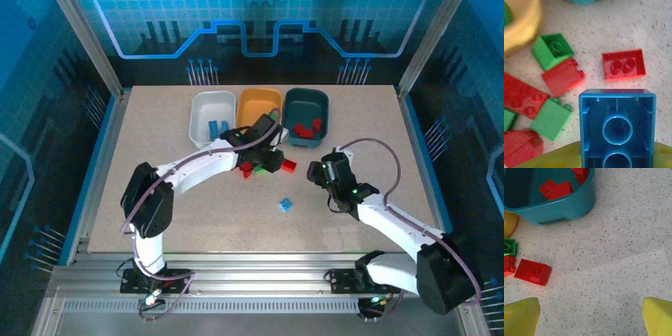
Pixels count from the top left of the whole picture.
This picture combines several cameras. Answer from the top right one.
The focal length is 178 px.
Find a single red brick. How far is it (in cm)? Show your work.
Position in the image: (624, 65)
Opposite edges: (603, 67), (644, 63)
Size in pixels = sqrt((644 - 603)^2 + (67 - 63)^2) = 41 px
Actual size ≈ 4.8 cm
Distance = focal length * actual size / size in pixels = 178 * 4.8 / 41 = 20.8 cm
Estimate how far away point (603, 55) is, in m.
0.203
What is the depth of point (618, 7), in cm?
23.4
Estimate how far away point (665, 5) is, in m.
0.242
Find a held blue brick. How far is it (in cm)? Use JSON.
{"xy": [617, 137], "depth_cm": 8.2}
